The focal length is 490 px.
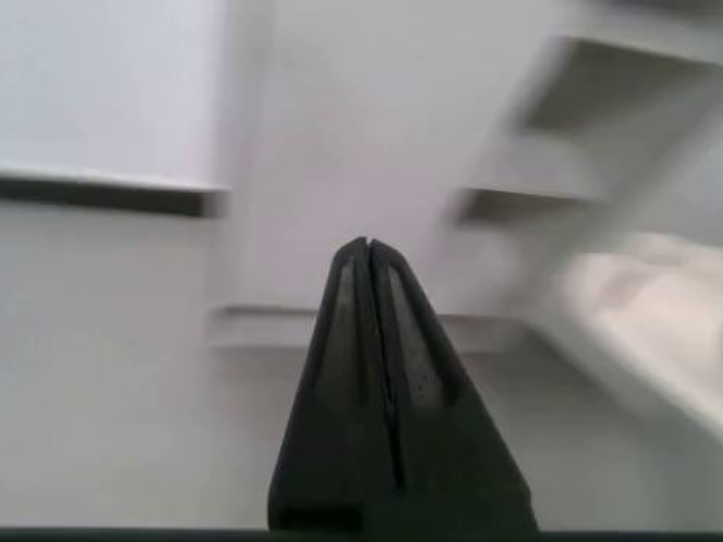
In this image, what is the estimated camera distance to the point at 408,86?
0.450 metres

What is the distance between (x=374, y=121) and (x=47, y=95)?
0.511 meters

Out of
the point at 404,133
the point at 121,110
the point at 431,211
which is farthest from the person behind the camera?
the point at 121,110

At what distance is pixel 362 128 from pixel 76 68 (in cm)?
45.5

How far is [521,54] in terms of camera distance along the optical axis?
454mm

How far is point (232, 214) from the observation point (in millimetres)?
510

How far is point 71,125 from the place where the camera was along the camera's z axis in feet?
2.306

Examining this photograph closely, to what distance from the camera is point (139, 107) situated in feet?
2.318

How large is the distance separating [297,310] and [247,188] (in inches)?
8.86

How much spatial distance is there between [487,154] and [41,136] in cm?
64.9

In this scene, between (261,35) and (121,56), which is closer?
(261,35)

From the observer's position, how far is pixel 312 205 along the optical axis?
1.747 feet

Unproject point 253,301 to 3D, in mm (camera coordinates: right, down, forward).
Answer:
(-145, 41, 635)

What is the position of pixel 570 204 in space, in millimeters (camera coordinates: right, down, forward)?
(260, -84, 632)

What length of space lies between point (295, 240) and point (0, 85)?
1.591 feet

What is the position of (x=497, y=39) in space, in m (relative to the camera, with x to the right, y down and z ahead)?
(0.118, -0.203, 0.437)

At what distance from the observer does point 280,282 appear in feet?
2.039

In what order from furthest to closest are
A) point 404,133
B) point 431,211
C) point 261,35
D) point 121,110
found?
point 121,110
point 431,211
point 404,133
point 261,35

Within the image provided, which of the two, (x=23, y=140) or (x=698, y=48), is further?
(x=23, y=140)

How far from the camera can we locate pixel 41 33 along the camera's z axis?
0.604 m

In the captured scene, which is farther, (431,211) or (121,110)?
(121,110)

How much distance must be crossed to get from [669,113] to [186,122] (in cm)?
64.8

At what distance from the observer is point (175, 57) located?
0.664 m
